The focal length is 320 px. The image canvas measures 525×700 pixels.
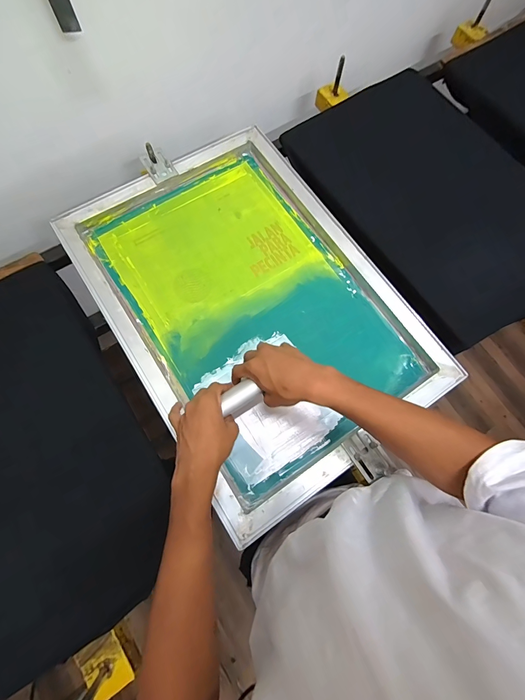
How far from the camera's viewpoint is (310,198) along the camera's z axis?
0.64 m

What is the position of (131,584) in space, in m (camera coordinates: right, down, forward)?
(-0.210, 0.374, 0.504)

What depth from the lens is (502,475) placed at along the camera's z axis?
0.987 feet

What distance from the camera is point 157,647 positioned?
0.902ft

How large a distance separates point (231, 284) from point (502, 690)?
0.56 m

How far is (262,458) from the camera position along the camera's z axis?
517 mm

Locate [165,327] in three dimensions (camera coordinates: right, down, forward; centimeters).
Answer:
(-17.6, -4.0, 57.4)

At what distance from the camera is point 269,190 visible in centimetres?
67.0

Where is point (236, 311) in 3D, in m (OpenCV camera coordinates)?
(-0.049, -0.071, 0.591)

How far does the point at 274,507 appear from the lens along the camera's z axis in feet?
1.56

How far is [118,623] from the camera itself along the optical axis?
18.62 inches

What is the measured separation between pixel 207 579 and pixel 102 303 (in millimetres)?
455

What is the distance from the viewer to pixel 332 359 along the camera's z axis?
567mm

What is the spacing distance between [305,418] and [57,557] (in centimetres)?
42.0

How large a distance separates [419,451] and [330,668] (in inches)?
8.33

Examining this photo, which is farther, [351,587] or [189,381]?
[189,381]

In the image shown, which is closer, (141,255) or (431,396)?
(431,396)

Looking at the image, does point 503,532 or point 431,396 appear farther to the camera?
point 431,396

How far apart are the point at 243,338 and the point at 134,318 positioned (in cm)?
20.3

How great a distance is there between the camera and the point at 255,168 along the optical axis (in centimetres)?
68.4

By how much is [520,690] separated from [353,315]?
0.49 metres

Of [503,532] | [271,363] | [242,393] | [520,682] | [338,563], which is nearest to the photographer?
[520,682]

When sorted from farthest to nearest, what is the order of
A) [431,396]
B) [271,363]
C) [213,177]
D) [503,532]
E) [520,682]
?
[213,177] > [431,396] > [271,363] > [503,532] > [520,682]
